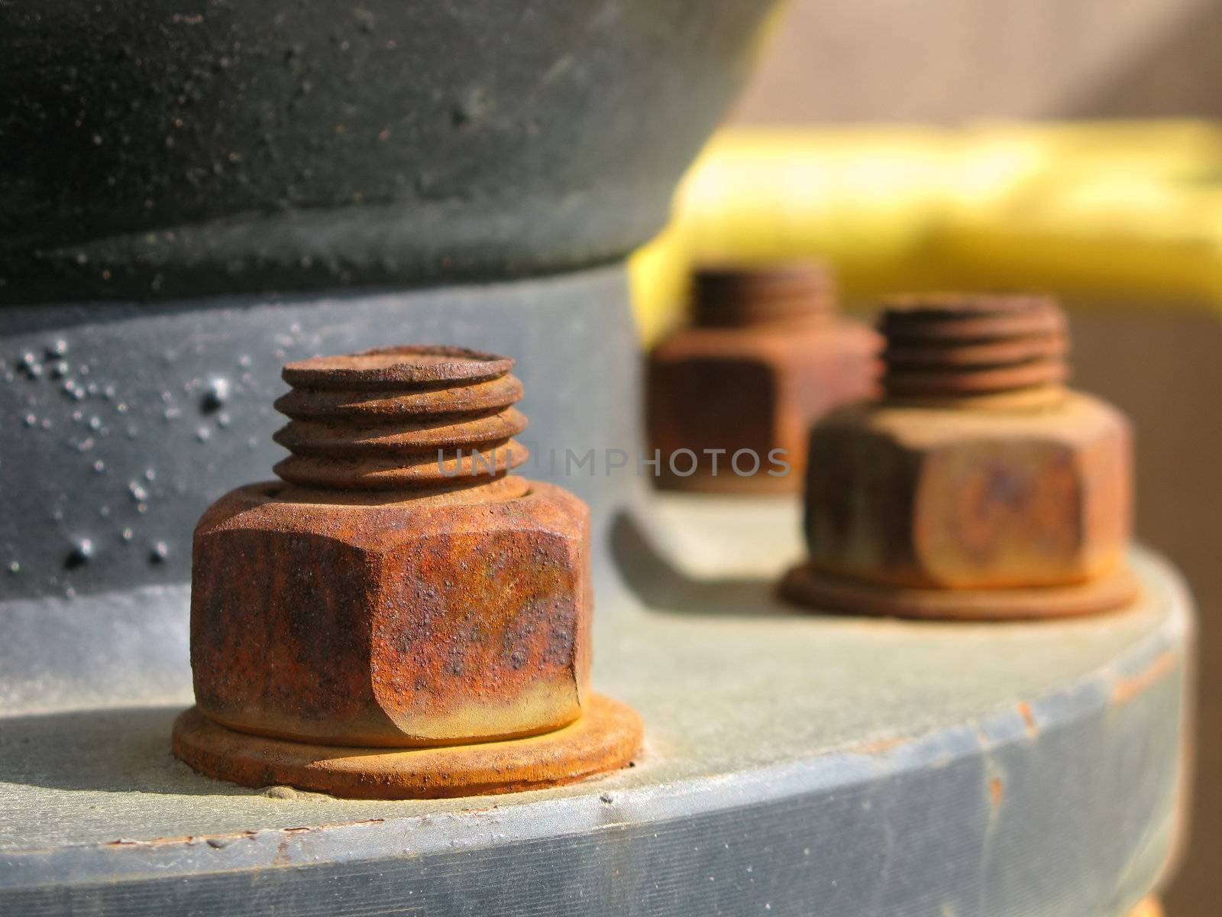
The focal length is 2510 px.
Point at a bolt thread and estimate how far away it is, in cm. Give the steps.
Position in the image: (401, 419)
Edge pixels: (276, 432), (521, 415)
Span in pixels = √((521 - 276)² + (432 - 415)²) = 246 px
True span ≈ 2.0 cm
Depth = focal length · true span / span in pixels = 2510 · 2.0 / 246 = 20.4 cm
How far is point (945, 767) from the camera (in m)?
0.219
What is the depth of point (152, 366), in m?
0.236
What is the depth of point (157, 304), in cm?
23.7
